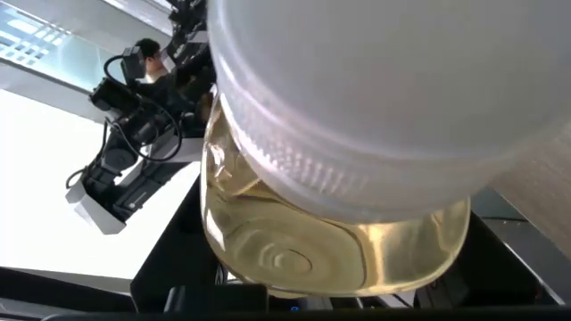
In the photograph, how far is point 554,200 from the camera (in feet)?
1.03

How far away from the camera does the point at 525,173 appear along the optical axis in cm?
34.2

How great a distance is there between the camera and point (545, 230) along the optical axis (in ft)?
1.01

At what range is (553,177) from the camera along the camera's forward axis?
1.054 ft

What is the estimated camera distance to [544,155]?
33.4 cm
